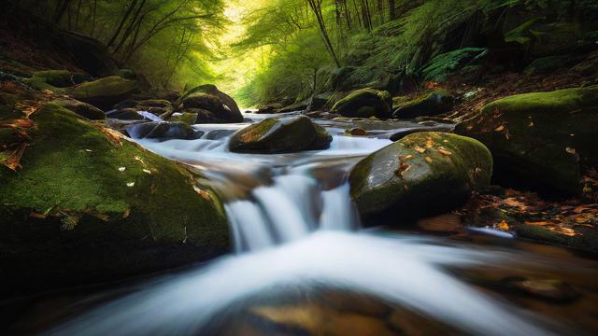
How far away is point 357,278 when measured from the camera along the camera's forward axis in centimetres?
217

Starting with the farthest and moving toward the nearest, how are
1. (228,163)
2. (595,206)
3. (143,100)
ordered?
1. (143,100)
2. (228,163)
3. (595,206)

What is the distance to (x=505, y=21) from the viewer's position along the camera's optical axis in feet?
30.7

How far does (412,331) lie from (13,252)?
6.59ft

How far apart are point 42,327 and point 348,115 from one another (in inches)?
382

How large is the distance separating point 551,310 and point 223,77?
2183 cm

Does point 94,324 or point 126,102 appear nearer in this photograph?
point 94,324

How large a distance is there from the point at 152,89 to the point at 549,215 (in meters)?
17.6

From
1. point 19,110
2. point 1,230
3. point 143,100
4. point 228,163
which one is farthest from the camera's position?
point 143,100

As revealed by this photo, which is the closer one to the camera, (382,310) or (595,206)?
(382,310)

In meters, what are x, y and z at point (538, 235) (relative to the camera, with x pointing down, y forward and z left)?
(0.55, 2.58, -1.94)

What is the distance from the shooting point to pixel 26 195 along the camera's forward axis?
1640 mm

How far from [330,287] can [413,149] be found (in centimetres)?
172

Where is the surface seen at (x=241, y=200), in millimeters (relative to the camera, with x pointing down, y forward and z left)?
(300, 2971, 535)

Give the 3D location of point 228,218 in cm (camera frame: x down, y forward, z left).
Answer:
(41, 259, 57)

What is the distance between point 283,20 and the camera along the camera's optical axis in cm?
1573

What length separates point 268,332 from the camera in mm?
1544

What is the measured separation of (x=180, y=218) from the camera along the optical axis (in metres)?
2.09

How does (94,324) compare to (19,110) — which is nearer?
(94,324)

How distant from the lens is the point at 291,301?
6.07 ft

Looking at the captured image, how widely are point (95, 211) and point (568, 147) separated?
13.1 feet

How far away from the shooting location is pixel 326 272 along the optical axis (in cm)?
224

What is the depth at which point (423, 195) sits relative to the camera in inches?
112
